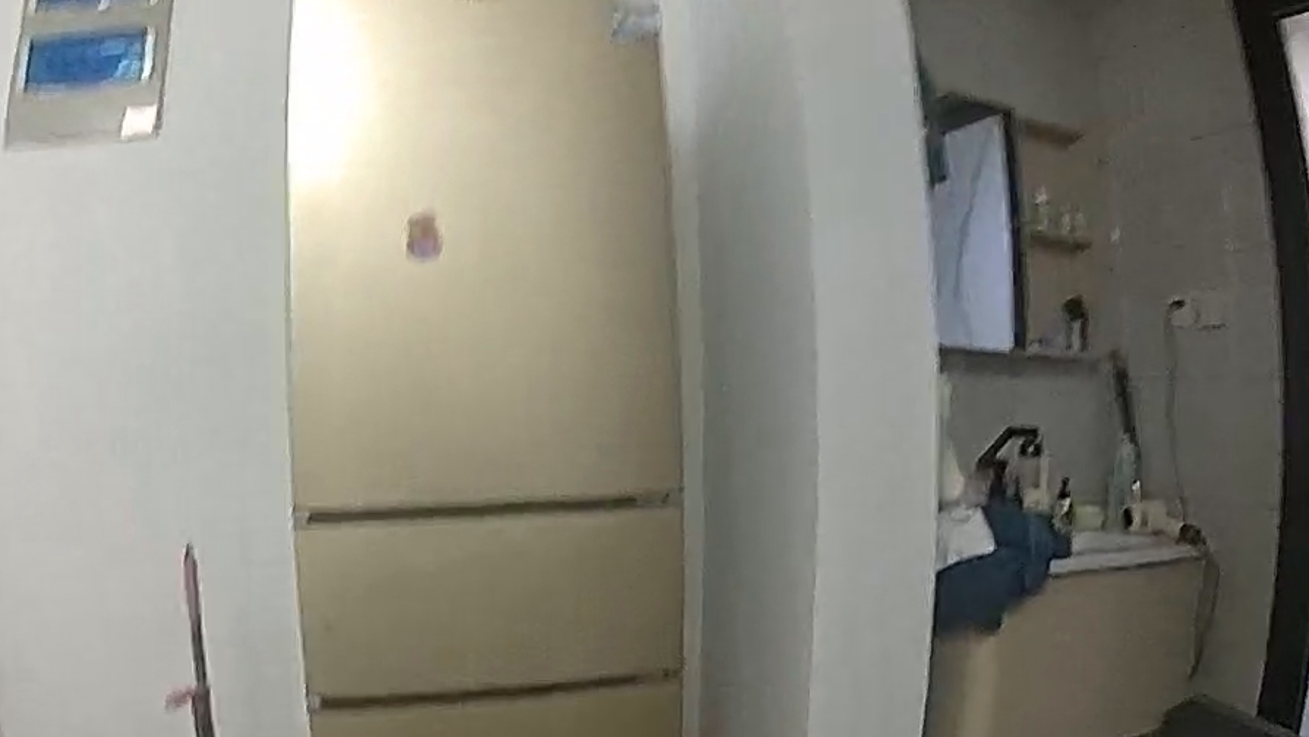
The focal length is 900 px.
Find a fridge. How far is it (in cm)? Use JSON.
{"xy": [483, 223], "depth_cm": 113.9}
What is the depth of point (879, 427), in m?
1.365
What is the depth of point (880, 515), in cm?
137.8
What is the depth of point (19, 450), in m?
1.499
